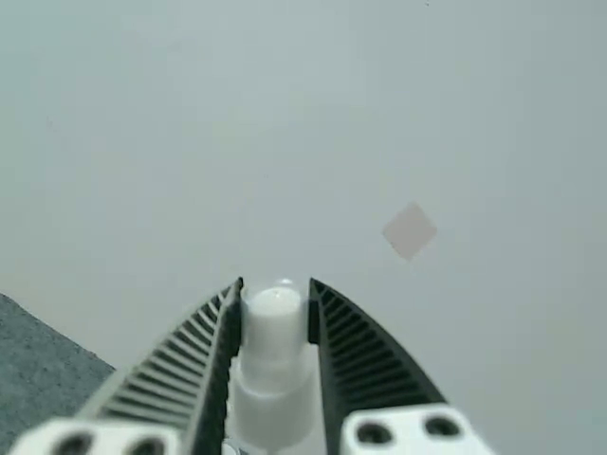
Prompt: Give me the range from the camera to the spot at pixel (385, 67). Use cm.
Response: 37.9

Prompt: Can you tell how far the spot at pixel (420, 46) is from the camera (cm)?
Response: 38.0

Prompt: quick q: the spot at pixel (295, 21) farther from cam than the spot at pixel (437, 251)? True or false?
Response: false

Prompt: Where along the depth axis is the spot at pixel (394, 51), counting from the camera (cm)?
Response: 37.7

Prompt: If I'm looking through this camera, how far away is the spot at pixel (478, 69) (cm)?
Response: 39.3

Prompt: How far back from the lens is the spot at pixel (526, 238) (cm)?
Response: 44.0

Prompt: In three-dimensional space, how far apart are the spot at pixel (526, 238) and the spot at pixel (385, 67) (cm)?
Response: 22.6

